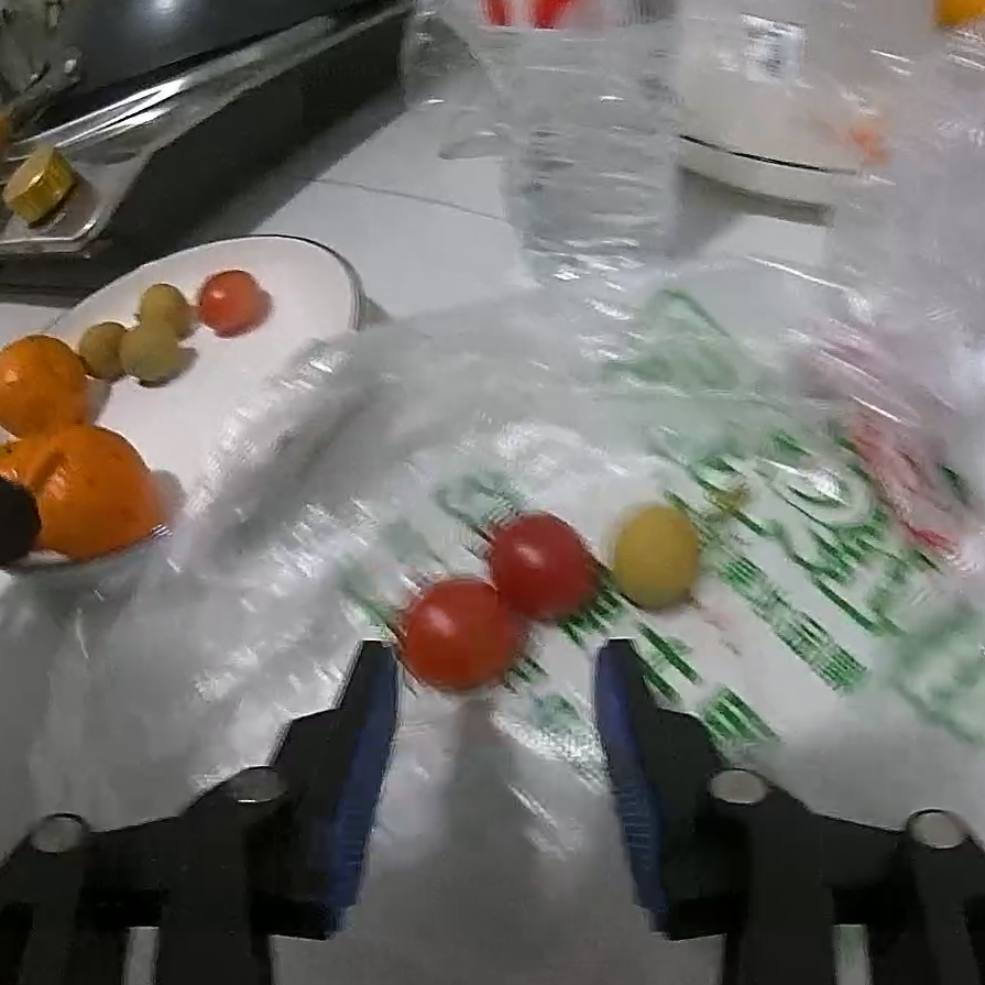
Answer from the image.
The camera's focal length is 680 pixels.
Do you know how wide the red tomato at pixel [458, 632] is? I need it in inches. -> I'd say 1.1 in.
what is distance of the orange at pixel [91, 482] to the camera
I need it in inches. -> It's about 6.7 in away.
